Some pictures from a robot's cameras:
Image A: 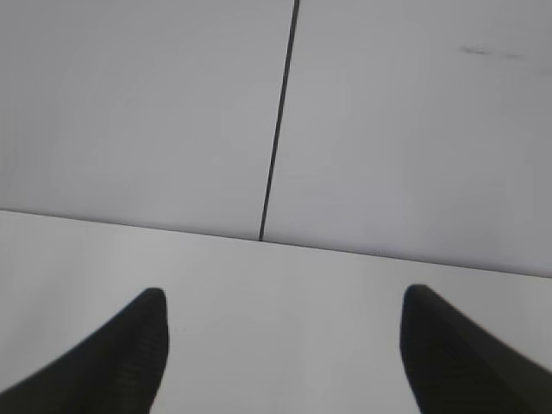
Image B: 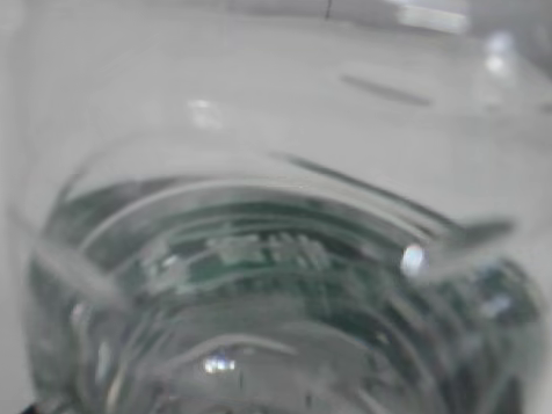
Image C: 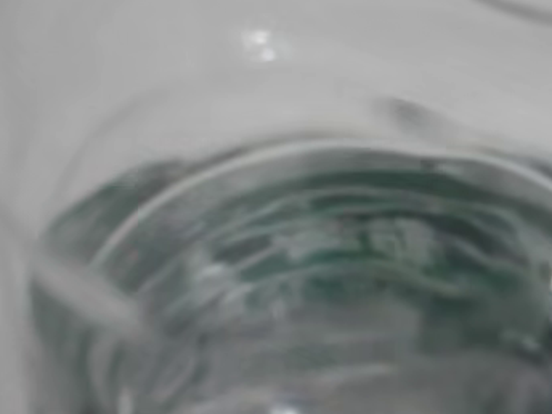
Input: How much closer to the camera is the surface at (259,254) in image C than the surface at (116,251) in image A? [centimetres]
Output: 20.4
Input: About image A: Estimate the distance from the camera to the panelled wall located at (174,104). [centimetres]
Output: 40.0
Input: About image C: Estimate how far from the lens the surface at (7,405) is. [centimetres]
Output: 17.5
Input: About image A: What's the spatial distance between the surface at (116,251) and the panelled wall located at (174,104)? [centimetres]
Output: 15.8
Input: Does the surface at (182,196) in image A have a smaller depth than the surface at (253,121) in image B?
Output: no
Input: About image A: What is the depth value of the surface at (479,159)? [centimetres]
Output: 39.5
